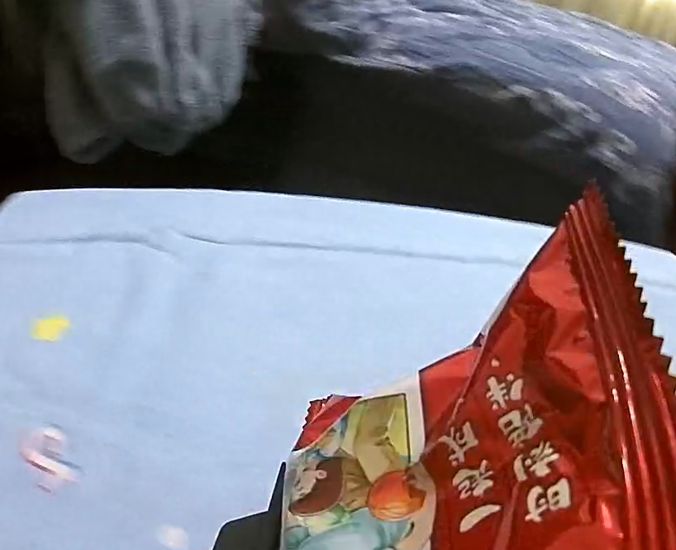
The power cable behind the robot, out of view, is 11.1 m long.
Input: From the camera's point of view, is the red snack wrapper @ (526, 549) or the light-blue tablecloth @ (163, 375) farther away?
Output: the light-blue tablecloth
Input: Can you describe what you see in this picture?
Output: A shiny red packet with pale lettering and a cartoon picture is in front of a light-blue surface, with grey and blue fabric and a dark area behind it.
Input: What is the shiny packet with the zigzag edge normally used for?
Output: Holding packaged food
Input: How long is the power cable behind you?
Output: 11.1 m
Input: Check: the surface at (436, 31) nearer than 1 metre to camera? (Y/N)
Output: Y
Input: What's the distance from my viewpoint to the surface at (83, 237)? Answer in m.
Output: 0.311 metres
